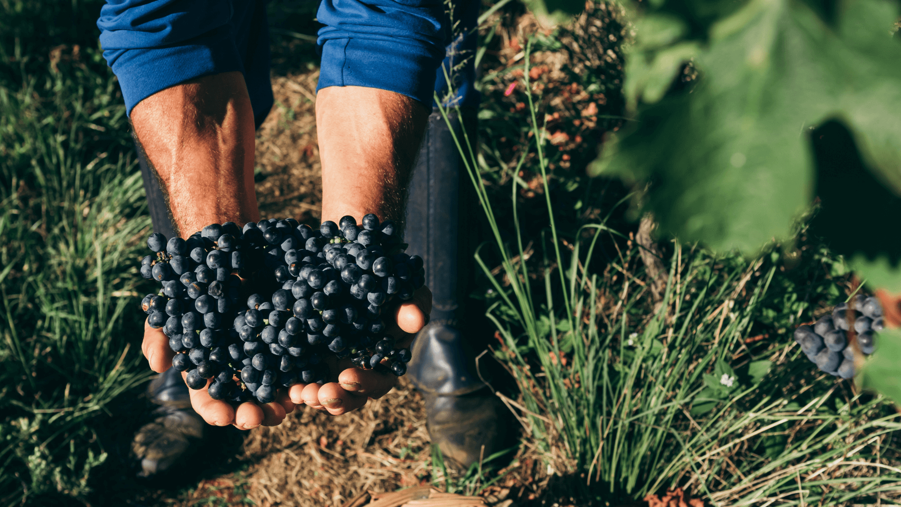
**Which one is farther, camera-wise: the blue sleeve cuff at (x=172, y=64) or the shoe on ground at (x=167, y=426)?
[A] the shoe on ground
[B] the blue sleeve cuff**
A

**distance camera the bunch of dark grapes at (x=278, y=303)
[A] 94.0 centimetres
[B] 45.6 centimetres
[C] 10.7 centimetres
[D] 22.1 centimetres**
B

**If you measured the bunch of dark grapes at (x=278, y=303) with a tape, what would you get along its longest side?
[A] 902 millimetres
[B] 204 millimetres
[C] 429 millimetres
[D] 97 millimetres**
B

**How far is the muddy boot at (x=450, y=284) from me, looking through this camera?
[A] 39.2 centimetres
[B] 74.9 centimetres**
B

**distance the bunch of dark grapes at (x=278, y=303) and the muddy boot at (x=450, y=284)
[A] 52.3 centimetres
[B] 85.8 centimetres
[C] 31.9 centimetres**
C

